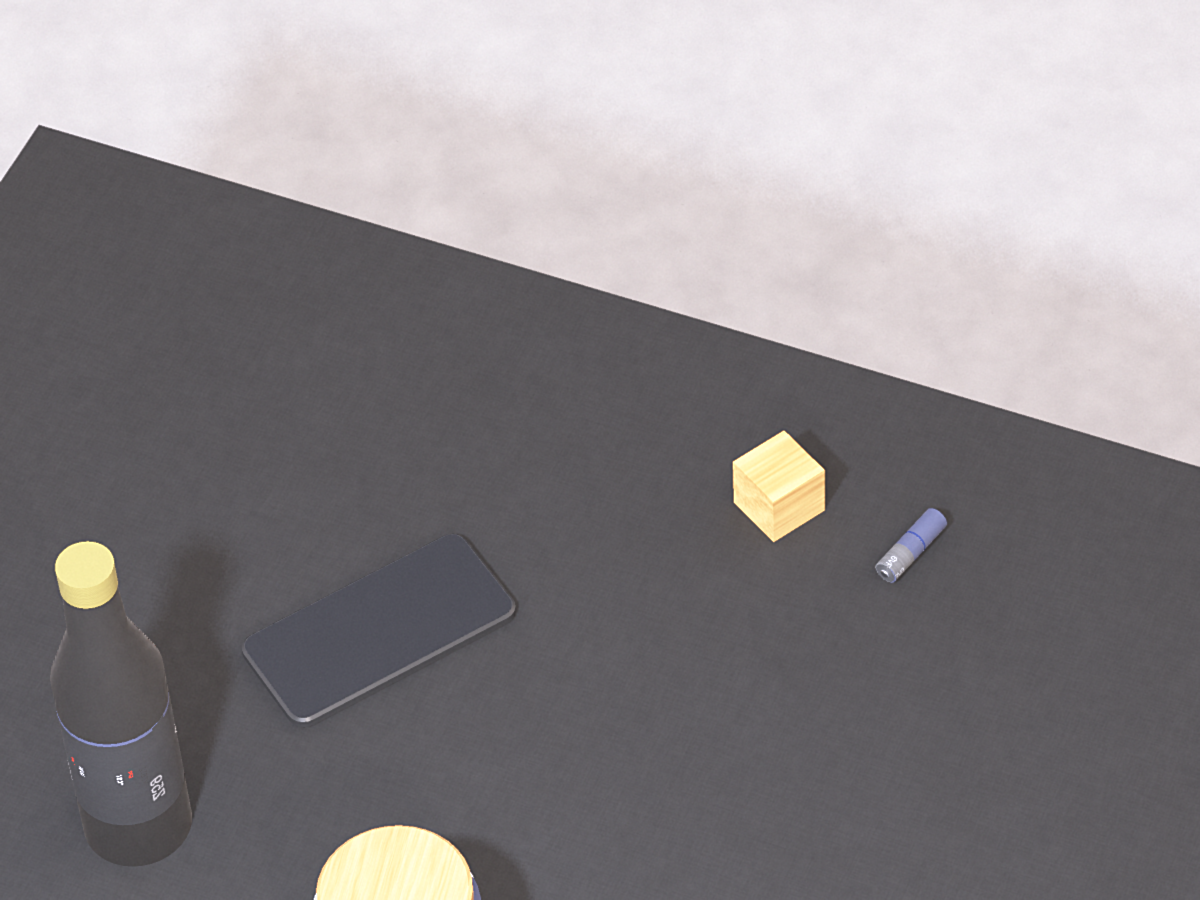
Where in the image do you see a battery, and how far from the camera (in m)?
(911, 545), 2.599 m

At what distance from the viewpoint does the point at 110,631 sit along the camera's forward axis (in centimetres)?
236.1

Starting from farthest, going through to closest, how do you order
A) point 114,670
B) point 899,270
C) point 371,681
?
point 899,270 > point 371,681 > point 114,670

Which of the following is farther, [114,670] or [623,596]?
[623,596]

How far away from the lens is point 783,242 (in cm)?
400.1

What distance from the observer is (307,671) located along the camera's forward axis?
2.567 metres

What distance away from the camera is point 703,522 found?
8.638 feet

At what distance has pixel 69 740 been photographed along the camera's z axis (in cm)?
242.4

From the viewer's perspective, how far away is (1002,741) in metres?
2.528

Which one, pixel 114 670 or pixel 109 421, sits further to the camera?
pixel 109 421

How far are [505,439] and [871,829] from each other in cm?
34.6

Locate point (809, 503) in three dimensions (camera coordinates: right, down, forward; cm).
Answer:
(12.0, 3.1, 262.0)

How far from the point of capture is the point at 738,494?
8.628ft

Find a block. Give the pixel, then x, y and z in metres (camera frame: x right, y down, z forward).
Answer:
(778,486), at (0.101, 0.021, 2.600)

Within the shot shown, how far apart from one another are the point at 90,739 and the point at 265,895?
0.145 metres

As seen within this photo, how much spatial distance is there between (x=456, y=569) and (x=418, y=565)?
0.87 inches

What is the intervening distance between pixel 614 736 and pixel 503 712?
6.4cm

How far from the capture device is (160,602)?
2.612m

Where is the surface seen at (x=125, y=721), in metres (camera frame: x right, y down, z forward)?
(-0.248, 0.142, 2.397)
